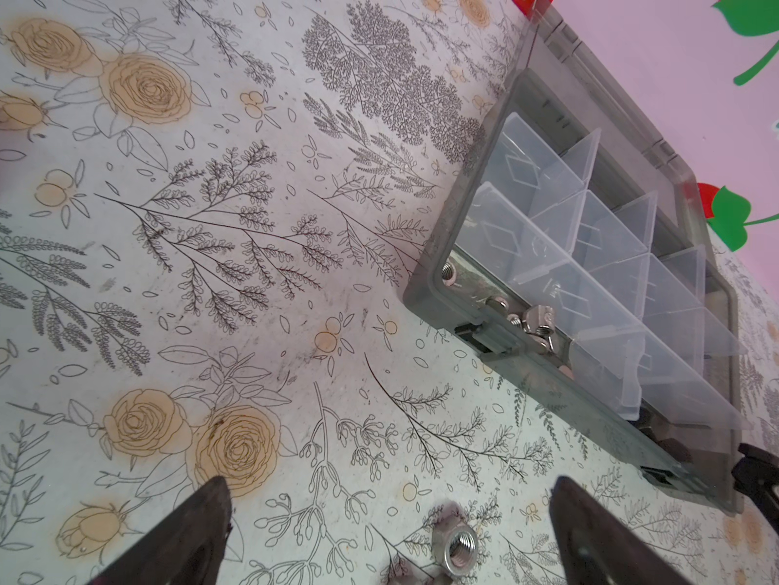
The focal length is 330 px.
Q: How deep is the silver nut at (455, 547) relative to the fingertips, in the gripper's pointing direction? Round it.
A: Around 5 centimeters
Q: Must the jaws be moved left so they line up with the silver nut at (455, 547)?
A: No
Q: In the gripper's own frame, where vertically is the silver nut at (455, 547) compared with the gripper's line of pointing? Round it.
A: Down 11 centimeters
